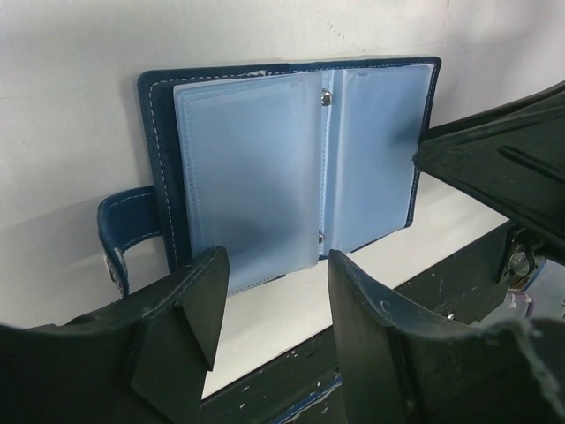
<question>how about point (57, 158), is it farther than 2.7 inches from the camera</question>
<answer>yes</answer>
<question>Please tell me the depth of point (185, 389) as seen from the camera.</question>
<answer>3.6 inches</answer>
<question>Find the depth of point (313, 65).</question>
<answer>5.6 inches</answer>
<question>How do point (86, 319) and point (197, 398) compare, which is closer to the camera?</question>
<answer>point (86, 319)</answer>
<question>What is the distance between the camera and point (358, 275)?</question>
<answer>4.3 inches</answer>
